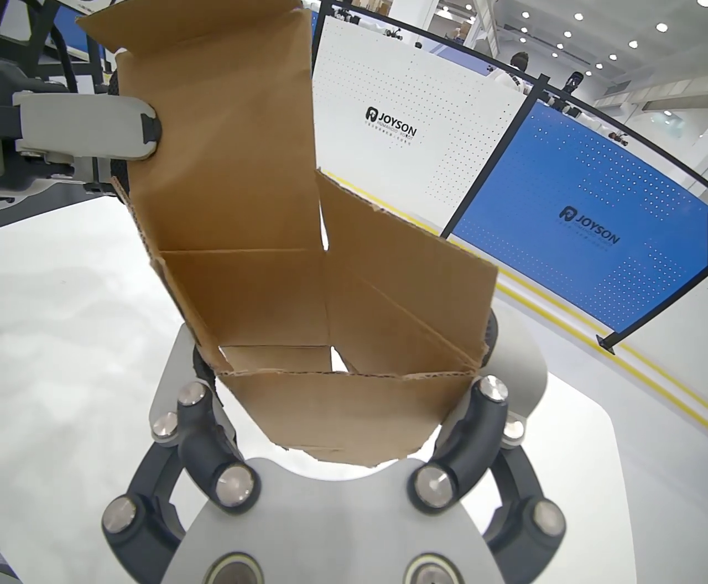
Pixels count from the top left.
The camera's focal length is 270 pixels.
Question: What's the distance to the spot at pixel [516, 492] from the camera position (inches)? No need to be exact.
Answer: 3

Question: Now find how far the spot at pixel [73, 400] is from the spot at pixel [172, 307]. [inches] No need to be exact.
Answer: 6

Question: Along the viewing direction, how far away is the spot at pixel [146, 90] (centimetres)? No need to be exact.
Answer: 9

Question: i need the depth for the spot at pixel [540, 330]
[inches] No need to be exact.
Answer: 73

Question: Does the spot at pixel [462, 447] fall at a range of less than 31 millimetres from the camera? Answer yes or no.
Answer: no

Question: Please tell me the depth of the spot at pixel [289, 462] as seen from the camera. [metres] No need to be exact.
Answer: 0.28

